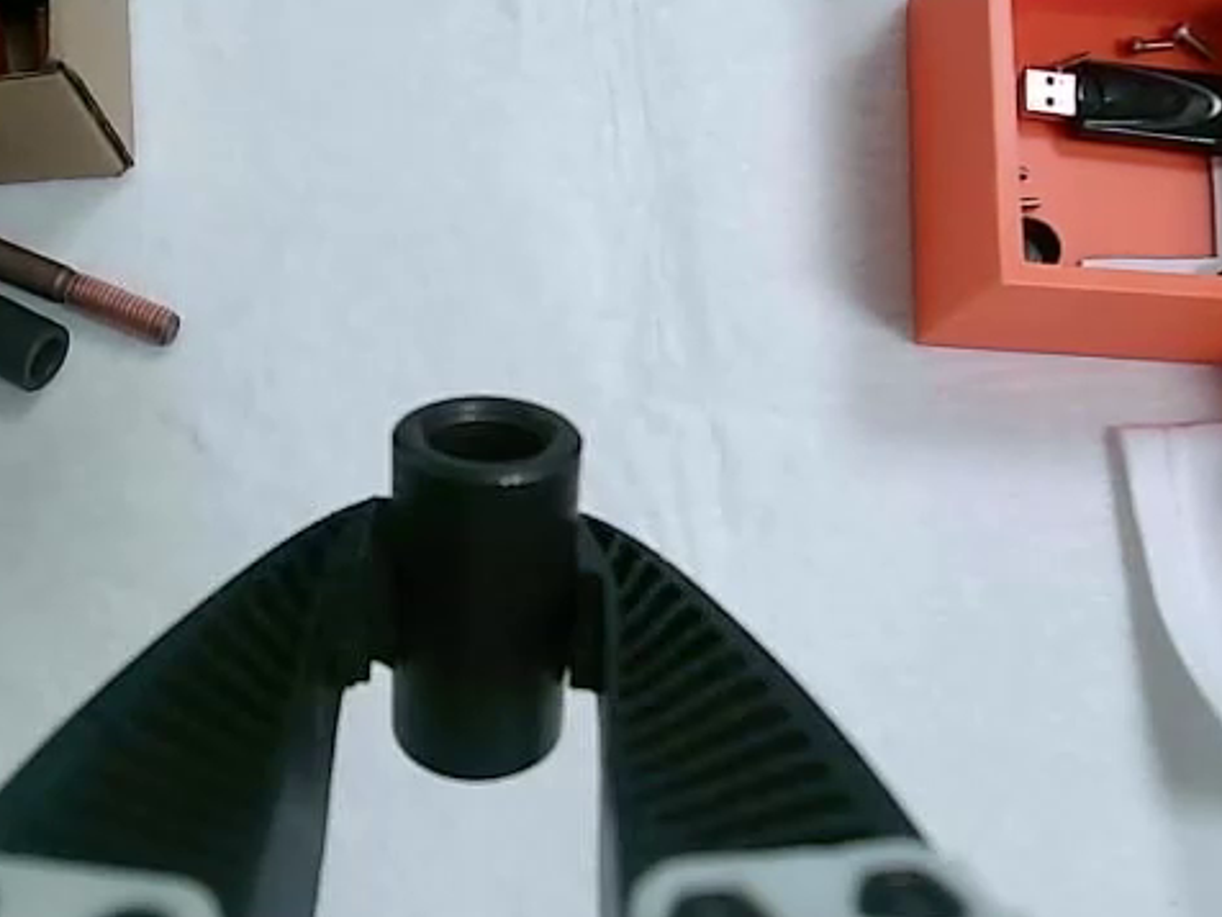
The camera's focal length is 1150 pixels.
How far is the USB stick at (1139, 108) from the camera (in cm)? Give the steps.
Actual size: about 2.0 cm
Opposite edges: (1136, 141), (1145, 67)
Size in pixels = sqrt((1145 - 1136)^2 + (141 - 67)^2) = 75 px
Depth = focal length * actual size / size in pixels = 1150 * 2.0 / 75 = 30.7 cm
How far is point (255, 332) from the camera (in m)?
0.294
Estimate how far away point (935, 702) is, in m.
0.275
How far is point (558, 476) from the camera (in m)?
0.128
